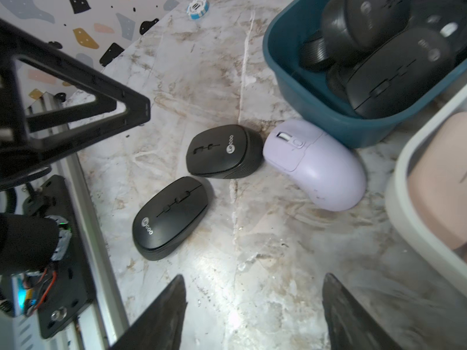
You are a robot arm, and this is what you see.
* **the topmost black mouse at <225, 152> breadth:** 2.3 inches
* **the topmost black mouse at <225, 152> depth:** 8.5 inches
